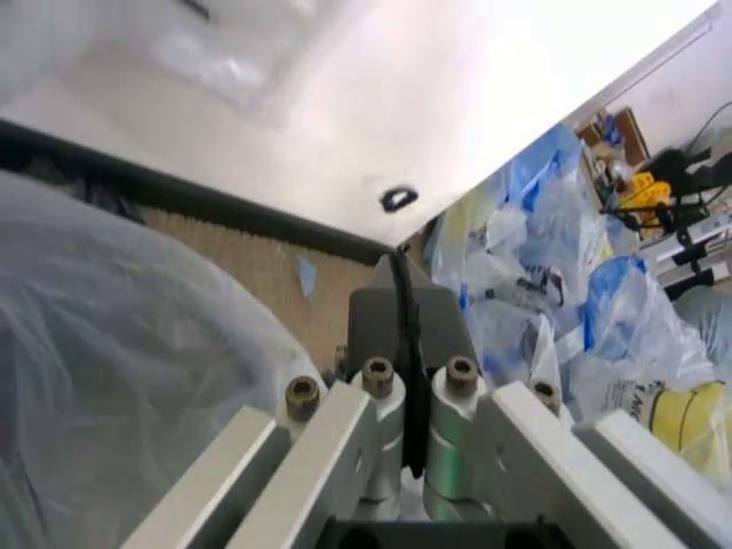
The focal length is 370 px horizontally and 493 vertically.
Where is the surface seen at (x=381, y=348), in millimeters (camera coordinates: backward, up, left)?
(-101, -14, -4)

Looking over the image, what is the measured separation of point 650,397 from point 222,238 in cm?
70.0

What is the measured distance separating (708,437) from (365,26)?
597 millimetres

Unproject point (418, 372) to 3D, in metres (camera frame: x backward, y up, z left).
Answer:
(-0.096, -0.018, -0.013)

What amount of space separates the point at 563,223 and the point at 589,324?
0.628ft

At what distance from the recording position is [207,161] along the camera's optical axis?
41.5 cm

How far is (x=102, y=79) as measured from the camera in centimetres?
30.3

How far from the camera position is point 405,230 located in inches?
26.25

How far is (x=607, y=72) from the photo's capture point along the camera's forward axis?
18.21 inches

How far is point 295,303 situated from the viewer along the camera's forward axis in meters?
0.57

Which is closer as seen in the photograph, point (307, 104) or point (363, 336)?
point (363, 336)

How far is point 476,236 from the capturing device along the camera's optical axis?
726 mm

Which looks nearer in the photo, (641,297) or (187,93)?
(187,93)

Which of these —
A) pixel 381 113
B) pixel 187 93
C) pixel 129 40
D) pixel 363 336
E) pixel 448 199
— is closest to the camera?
pixel 363 336

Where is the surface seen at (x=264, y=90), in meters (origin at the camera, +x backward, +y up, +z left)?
(-0.325, 0.126, 0.091)

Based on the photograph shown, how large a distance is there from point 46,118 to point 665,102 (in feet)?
13.16

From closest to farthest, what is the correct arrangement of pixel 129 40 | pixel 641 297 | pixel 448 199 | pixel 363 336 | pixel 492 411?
pixel 492 411
pixel 363 336
pixel 129 40
pixel 448 199
pixel 641 297

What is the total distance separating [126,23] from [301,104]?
0.17 meters

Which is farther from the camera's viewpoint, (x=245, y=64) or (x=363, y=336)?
(x=245, y=64)

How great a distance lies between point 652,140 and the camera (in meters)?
3.27

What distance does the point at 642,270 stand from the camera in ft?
2.41

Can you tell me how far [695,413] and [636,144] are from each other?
11.404ft

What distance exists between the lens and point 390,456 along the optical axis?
90mm
